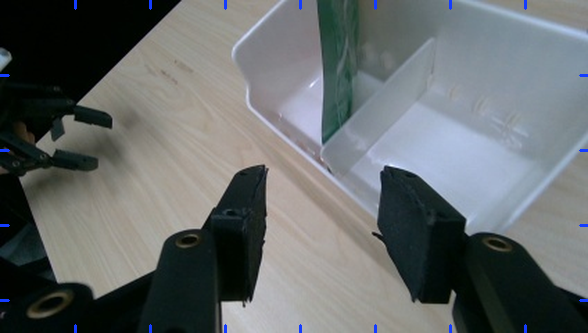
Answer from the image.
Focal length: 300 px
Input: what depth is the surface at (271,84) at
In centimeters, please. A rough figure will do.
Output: 30
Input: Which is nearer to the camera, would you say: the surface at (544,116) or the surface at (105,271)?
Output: surface at (544,116)
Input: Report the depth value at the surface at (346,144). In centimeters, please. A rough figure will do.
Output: 24
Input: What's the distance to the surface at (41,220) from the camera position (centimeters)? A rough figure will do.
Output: 40
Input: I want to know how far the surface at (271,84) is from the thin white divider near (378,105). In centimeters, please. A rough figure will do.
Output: 12
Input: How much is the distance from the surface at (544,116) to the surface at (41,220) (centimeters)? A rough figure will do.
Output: 56
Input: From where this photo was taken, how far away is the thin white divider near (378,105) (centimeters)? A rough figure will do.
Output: 24
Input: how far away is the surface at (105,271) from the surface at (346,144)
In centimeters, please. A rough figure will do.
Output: 29
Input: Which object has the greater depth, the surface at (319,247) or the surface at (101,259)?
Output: surface at (101,259)
